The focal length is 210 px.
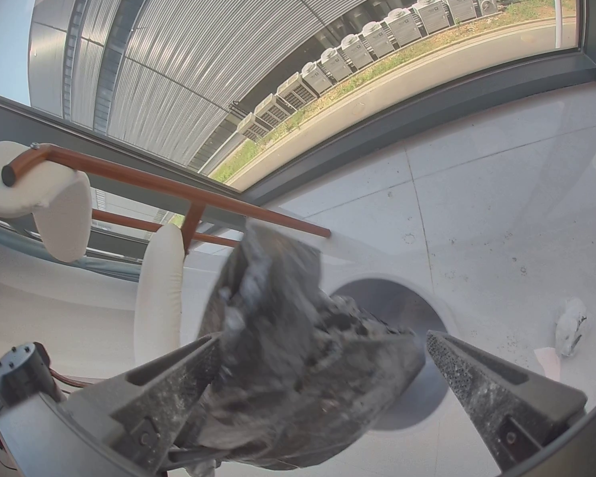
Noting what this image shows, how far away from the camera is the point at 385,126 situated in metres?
0.508

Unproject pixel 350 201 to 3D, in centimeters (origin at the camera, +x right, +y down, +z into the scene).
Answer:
(15.5, -11.3, 60.4)

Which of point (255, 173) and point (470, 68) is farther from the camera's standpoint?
point (255, 173)

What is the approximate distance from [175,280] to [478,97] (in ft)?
2.467

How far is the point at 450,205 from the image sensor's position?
39.3 cm

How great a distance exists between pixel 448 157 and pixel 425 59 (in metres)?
0.258

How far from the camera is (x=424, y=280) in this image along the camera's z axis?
40.7 cm

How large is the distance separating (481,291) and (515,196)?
0.219m

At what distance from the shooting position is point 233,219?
99.2 centimetres

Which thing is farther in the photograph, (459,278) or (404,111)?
(404,111)

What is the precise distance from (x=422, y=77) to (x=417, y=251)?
0.459 meters

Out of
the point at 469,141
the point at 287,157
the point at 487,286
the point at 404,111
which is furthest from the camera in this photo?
the point at 287,157

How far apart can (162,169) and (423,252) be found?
3.159 ft

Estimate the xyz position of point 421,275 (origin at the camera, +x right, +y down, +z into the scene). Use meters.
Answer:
(0.276, 0.086, 0.415)

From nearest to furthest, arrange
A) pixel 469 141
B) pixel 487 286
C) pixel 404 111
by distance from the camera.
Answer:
pixel 487 286, pixel 469 141, pixel 404 111

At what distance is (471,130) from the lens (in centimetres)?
37.2

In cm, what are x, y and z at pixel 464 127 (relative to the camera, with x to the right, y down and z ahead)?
(41.9, -29.1, 38.7)

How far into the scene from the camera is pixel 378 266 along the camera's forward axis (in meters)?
0.496

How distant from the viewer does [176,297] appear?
0.302 meters

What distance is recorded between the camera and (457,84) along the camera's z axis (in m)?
0.365

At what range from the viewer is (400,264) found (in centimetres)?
45.5

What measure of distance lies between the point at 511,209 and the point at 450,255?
0.170 meters

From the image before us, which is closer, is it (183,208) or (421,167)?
(421,167)
